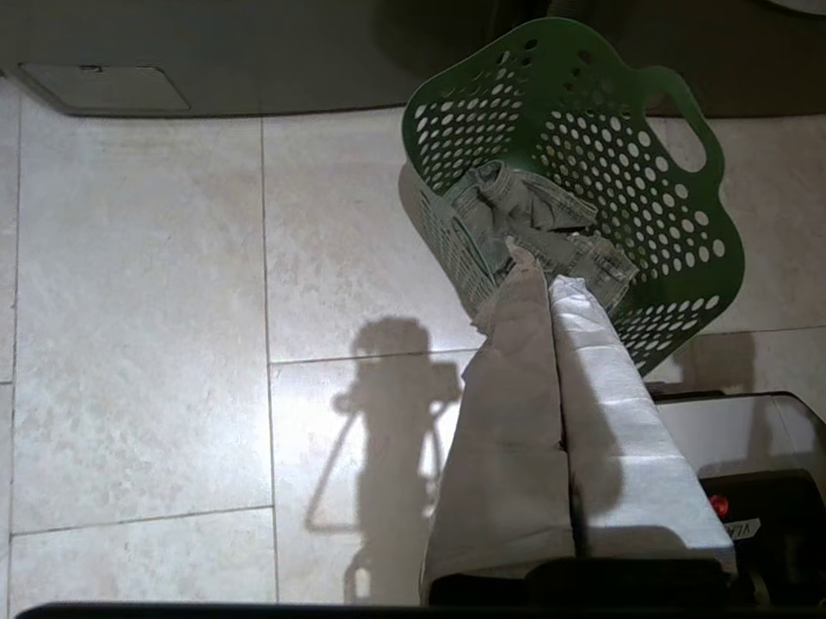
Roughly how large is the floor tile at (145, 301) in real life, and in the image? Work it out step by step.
Actual span ≈ 57.4 cm
Edges: (141, 516), (149, 119)
Apparent span = √((149 - 141)² + (516 - 119)²) = 397 px
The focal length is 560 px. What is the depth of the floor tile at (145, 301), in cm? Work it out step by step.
Distance from the camera = focal length · actual span / apparent span = 560 · 57.4 / 397 = 81.0 cm
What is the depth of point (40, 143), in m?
0.80
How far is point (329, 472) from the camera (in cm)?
79.8
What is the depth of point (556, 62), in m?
0.67
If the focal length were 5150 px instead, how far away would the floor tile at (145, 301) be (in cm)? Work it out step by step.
Distance from the camera = focal length · actual span / apparent span = 5150 · 57.4 / 397 = 744.6 cm
